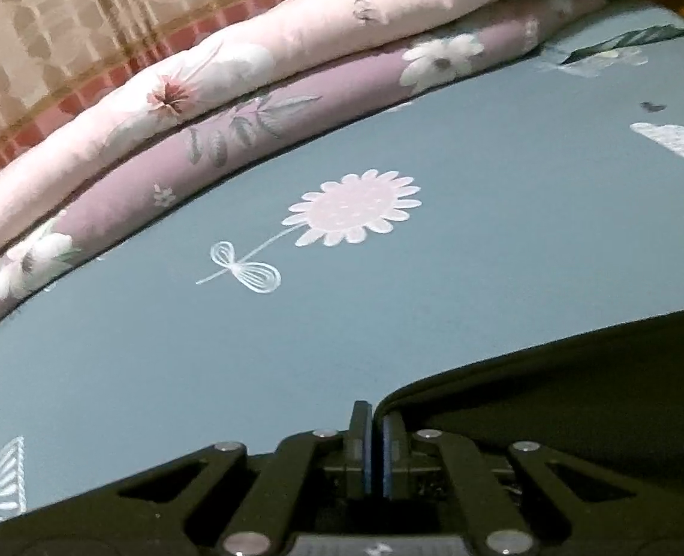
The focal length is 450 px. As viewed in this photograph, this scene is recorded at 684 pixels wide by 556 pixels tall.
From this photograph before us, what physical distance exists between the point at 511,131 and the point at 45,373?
66.5 cm

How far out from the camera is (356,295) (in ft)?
1.264

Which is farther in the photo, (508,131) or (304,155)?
(304,155)

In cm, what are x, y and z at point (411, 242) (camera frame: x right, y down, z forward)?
(6.5, -3.3, 41.5)

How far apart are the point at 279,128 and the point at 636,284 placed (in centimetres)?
53.0

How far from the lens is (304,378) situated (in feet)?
1.112

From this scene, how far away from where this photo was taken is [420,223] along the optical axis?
0.431 m

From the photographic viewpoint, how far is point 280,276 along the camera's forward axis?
438mm

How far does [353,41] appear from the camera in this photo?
2.057ft

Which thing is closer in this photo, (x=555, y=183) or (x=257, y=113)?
(x=555, y=183)

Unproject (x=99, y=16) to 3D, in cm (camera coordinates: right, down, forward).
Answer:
(-108.0, -115.1, 150.0)

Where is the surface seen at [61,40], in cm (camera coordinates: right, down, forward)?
(-126.6, -106.9, 149.5)

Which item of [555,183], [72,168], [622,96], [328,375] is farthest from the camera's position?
[72,168]

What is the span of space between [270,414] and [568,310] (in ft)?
0.779

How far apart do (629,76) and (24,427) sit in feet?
3.214

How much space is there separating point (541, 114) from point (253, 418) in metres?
0.506

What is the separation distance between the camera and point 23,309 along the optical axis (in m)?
0.624

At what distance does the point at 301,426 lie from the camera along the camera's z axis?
308 mm

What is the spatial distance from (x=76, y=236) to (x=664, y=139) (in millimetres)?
841

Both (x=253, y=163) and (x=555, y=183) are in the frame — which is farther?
(x=253, y=163)

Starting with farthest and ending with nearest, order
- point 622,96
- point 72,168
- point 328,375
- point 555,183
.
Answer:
point 72,168 > point 622,96 > point 555,183 > point 328,375

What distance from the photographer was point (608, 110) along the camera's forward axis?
19.40 inches

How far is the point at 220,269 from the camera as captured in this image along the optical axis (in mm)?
487
